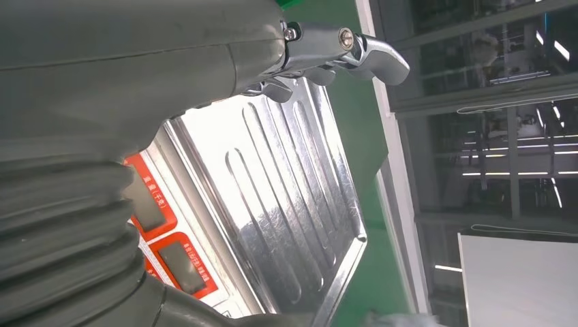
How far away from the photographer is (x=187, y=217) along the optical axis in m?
0.226

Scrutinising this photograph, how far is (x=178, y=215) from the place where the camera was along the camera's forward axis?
222mm

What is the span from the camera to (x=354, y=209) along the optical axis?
1.478 feet

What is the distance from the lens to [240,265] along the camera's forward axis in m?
0.257

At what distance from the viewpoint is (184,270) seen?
0.761ft

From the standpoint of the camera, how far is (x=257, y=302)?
0.272 meters

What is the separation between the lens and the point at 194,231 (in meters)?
0.231

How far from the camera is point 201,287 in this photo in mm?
241

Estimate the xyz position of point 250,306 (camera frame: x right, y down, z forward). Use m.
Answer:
(-0.037, 0.130, 0.269)

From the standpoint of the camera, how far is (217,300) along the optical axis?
0.251 meters
